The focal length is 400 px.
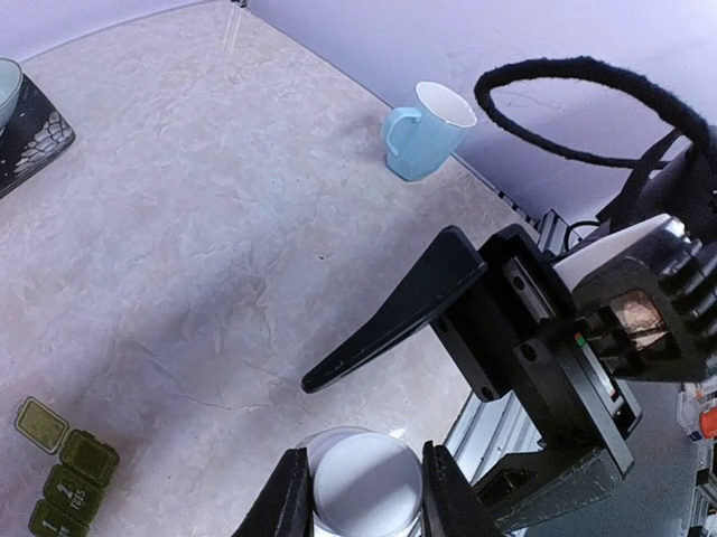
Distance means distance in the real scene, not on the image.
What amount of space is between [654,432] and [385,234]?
508 millimetres

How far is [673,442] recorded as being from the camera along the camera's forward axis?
45.5 cm

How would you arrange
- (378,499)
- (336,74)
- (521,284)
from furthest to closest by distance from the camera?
(336,74) → (521,284) → (378,499)

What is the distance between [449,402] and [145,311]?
28.5 centimetres

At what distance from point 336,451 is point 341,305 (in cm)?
28.2

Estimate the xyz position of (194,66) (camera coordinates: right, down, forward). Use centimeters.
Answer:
(-22.9, -28.1, 46.7)

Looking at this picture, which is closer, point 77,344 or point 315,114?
point 77,344

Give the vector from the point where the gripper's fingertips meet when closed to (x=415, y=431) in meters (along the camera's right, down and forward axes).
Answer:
(0.048, 0.093, 0.234)

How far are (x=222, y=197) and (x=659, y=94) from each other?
37.3cm

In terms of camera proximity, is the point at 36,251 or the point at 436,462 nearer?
the point at 436,462

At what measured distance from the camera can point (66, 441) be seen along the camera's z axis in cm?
20.0

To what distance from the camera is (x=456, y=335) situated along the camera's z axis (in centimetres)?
16.9

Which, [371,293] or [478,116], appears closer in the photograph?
[371,293]

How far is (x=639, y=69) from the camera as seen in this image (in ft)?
1.320

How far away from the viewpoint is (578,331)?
13.2cm

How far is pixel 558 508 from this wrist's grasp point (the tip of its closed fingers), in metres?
0.075

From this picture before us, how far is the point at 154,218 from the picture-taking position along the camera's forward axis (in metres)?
0.336

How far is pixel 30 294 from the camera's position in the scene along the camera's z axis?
25.1 cm

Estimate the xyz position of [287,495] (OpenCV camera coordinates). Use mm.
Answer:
(-15, 46, 71)

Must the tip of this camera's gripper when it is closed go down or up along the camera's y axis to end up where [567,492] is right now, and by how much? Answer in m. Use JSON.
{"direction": "down", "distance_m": 0.026}

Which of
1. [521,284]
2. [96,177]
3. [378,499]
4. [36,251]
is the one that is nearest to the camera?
[378,499]

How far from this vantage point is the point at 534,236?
556 millimetres

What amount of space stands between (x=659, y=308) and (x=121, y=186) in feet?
1.355

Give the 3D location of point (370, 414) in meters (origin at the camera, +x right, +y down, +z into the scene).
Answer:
(0.009, 0.124, 0.321)

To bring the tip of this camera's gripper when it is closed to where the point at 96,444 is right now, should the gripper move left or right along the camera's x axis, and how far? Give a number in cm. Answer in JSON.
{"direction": "left", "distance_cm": 17.9}

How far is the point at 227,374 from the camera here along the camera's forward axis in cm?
29.4

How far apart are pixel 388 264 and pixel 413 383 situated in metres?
0.127
